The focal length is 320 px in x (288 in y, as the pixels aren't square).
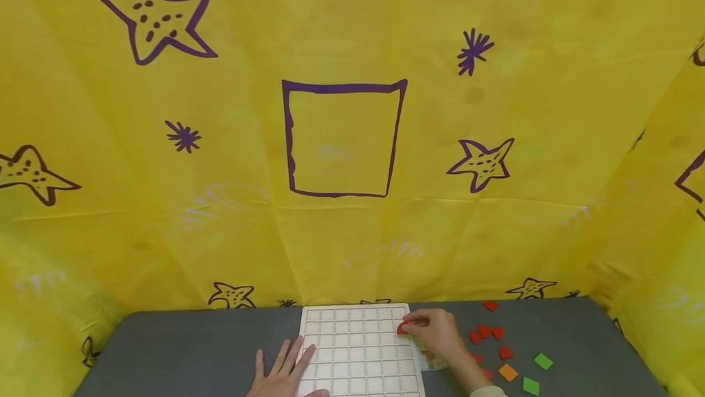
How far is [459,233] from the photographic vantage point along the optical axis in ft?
1.891

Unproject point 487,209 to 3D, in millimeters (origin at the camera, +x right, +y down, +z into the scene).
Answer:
(231, 21, 536)

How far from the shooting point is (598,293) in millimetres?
691

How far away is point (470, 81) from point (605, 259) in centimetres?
51.1

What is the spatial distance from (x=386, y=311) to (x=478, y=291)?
206 mm

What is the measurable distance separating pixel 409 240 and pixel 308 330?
0.926 ft

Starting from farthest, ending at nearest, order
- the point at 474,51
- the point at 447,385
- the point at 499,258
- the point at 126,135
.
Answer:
the point at 499,258
the point at 447,385
the point at 126,135
the point at 474,51

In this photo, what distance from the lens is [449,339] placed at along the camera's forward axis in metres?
0.507

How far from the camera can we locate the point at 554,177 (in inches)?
19.27

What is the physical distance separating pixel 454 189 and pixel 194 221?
1.381 ft

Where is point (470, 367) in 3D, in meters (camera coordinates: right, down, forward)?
(0.174, 0.279, 0.460)

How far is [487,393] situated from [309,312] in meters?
0.370

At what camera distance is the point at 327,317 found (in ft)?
2.168

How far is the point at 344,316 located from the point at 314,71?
52.2 cm

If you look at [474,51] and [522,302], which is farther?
[522,302]

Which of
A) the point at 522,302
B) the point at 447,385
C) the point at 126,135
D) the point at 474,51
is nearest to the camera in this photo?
the point at 474,51

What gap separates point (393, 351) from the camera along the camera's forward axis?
23.50 inches

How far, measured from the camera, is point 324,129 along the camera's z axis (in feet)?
1.351

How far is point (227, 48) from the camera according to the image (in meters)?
0.363

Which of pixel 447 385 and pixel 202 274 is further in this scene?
pixel 202 274

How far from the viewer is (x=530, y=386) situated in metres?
0.537

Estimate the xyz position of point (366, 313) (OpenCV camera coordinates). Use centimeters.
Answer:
(2.9, 26.8, 66.4)
